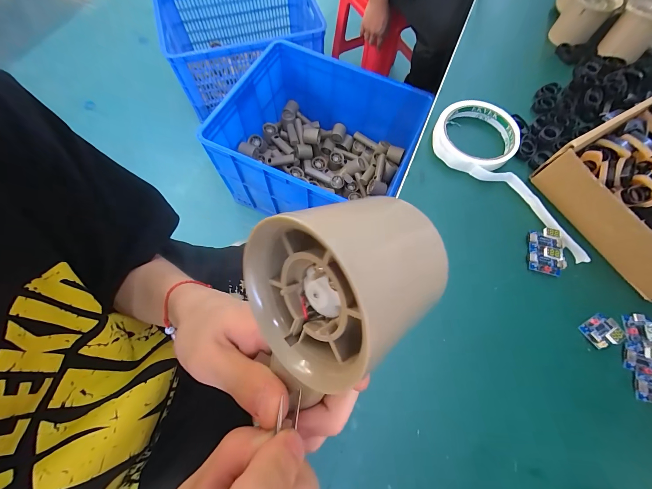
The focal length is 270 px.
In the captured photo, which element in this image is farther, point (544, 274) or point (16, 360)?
point (544, 274)

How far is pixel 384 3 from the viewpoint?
78.8 cm

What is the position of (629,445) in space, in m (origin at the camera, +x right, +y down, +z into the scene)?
(0.244, 0.161, 0.220)

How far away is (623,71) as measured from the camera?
1.150 feet

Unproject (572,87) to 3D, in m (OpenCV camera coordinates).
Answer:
(0.317, -0.202, 0.353)

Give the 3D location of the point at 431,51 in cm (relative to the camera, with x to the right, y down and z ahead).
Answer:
(28.9, -53.0, 75.3)

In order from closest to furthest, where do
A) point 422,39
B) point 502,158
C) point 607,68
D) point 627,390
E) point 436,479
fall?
point 436,479
point 627,390
point 502,158
point 607,68
point 422,39

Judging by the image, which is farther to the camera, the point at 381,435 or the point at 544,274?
the point at 544,274

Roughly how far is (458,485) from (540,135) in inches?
14.17

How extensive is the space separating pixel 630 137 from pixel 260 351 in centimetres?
41.3

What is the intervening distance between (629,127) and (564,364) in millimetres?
260

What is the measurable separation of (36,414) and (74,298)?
9.2 cm

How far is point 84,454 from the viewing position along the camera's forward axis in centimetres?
19.6

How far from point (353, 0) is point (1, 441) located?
51.11 inches

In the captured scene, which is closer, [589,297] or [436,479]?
[436,479]

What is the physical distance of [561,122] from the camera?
318 mm

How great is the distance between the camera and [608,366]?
241 mm

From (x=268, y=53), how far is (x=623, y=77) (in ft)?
2.77

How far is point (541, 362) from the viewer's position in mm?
243

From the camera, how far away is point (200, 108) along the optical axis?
109.4 centimetres

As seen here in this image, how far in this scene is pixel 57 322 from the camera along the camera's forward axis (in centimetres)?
21.0

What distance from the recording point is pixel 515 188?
30.0 cm

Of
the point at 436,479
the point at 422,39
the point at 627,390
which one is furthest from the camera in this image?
the point at 422,39
